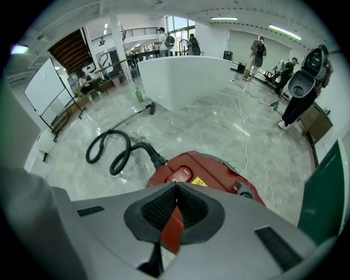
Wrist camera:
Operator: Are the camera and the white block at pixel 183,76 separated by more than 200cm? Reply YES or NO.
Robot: NO
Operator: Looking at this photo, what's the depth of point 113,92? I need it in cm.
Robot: 190.9cm or so.
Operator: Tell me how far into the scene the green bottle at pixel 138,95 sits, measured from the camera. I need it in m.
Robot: Roughly 1.124m.
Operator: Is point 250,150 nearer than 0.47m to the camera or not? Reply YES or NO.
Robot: NO
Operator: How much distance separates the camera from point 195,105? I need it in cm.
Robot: I'd estimate 105.3cm.
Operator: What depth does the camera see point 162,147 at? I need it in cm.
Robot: Roughly 71.0cm from the viewpoint.
